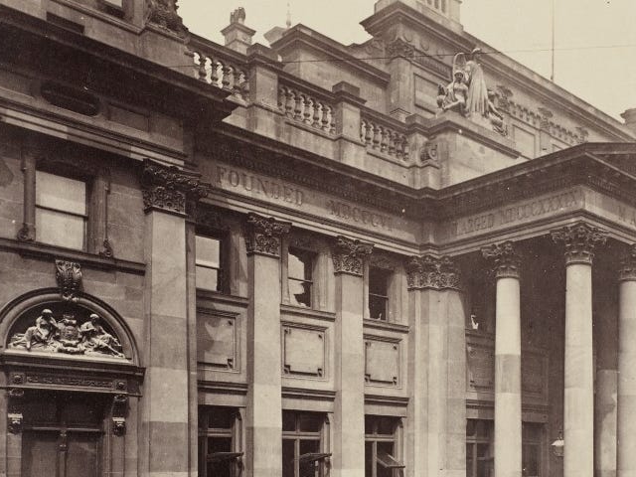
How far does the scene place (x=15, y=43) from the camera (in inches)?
619

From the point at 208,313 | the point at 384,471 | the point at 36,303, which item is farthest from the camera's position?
the point at 384,471

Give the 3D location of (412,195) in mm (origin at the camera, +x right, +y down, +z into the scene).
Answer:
(2498, -1138, 23985)

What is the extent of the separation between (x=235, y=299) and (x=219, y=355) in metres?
1.28

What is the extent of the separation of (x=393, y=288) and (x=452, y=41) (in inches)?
369

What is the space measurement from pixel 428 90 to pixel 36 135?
14908 mm

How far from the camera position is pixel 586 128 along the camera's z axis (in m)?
34.2

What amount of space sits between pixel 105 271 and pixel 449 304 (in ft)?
34.4

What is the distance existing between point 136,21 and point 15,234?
194 inches

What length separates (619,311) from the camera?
23.1 metres

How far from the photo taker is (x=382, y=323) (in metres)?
23.6

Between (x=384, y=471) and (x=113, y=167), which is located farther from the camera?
(x=384, y=471)

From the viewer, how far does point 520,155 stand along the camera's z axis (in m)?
28.7

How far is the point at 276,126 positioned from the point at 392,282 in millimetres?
5572

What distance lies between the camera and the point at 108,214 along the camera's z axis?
17.2 m

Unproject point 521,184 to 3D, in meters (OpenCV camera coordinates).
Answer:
(4.98, -1.33, 22.19)

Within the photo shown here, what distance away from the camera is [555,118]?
3266 centimetres

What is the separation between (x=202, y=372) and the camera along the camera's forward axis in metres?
19.5

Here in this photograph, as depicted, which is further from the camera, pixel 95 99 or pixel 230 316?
pixel 230 316

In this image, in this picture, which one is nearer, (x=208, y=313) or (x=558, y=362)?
(x=208, y=313)

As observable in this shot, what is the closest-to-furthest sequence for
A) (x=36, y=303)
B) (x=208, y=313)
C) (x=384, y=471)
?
1. (x=36, y=303)
2. (x=208, y=313)
3. (x=384, y=471)

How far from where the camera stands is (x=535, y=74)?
104 ft

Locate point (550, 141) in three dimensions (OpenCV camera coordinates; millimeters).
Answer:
(8215, -3434, 31990)
